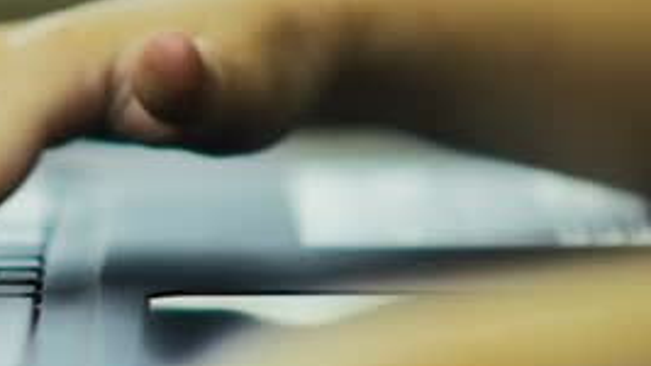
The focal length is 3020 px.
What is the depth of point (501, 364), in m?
0.313
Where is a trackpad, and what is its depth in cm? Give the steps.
Location: (245, 313)
Endpoints: (147, 328), (401, 296)
Size in pixels = sqrt((401 - 147)^2 + (328 - 296)^2) = 256 px
Real size: about 3.5 cm
Distance = focal length * real size / size in pixels = 3020 * 3.5 / 256 = 41.3 cm
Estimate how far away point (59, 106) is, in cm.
47.8
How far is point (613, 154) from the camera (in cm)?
48.9
